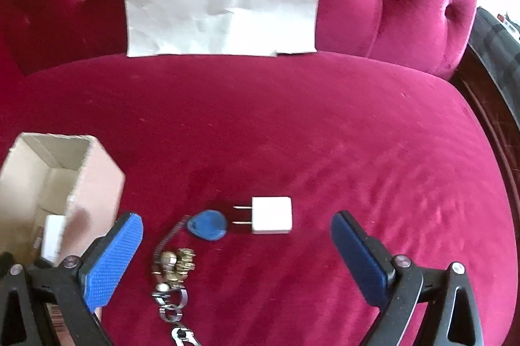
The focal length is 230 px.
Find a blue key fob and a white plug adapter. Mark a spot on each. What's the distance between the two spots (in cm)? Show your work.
Blue key fob: pixel (208, 225), depth: about 18.7 cm
White plug adapter: pixel (272, 215), depth: about 17.1 cm
Offset in the image plane: about 5.4 cm
Depth offset = 18.7 - 17.1 = 1.6 cm
Distance = sqrt(offset in the image plane^2 + depth offset^2) = sqrt(5.4^2 + 1.6^2) = 5.6 cm
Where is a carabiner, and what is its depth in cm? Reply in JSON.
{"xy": [178, 334], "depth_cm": 13.3}
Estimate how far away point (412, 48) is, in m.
0.316
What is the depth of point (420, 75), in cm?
32.0
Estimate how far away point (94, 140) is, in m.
0.155
